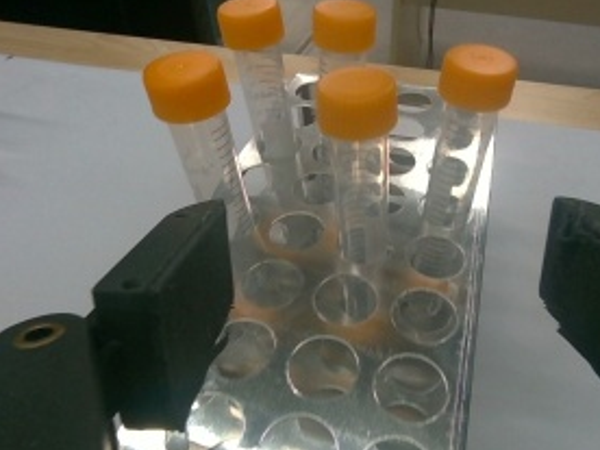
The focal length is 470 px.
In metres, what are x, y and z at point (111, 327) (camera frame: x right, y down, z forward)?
(-0.027, 0.015, 0.073)

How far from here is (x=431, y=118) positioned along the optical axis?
20.7 cm

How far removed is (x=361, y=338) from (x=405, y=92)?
0.451ft

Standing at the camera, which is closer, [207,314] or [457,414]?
[207,314]

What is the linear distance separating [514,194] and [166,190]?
0.21m

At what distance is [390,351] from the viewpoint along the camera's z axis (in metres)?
0.13

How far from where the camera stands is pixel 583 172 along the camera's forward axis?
28.5cm

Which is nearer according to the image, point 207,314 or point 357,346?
point 207,314

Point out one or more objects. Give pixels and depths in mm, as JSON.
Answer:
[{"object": "orange-capped tubes", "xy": [357, 105], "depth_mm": 116}]

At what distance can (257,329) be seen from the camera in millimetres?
138

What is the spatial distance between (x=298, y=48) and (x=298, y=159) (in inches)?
77.92

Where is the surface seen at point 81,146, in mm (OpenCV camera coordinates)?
(-148, -54, 343)

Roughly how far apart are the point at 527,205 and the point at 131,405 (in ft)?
0.84

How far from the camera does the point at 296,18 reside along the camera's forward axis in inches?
89.46

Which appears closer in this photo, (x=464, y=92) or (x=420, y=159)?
(x=464, y=92)

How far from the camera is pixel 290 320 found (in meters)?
0.14

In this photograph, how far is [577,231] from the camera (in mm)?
82

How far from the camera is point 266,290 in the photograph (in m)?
0.15
